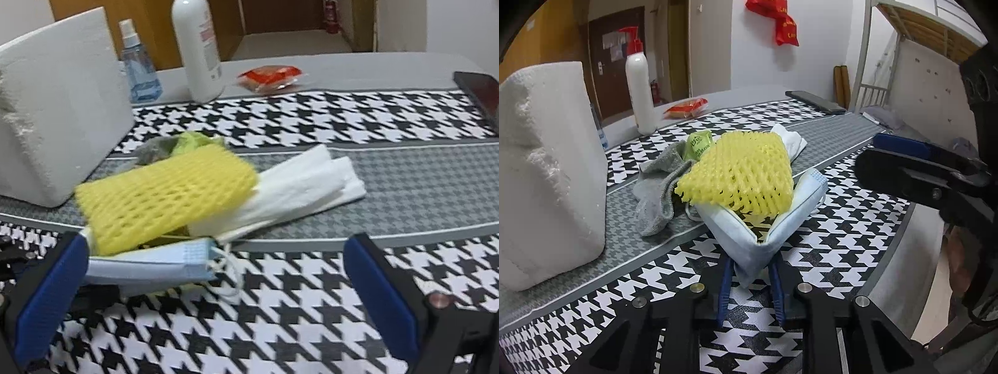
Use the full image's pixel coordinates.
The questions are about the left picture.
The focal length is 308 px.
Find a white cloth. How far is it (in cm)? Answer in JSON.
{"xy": [294, 196], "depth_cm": 20.5}
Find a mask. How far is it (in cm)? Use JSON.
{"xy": [154, 264], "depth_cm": 14.8}
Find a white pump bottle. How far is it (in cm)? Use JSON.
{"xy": [196, 40], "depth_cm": 36.5}
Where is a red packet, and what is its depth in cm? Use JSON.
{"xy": [270, 78], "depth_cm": 38.3}
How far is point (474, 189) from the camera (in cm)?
18.5
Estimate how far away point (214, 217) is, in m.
0.198
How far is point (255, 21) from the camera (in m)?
3.664
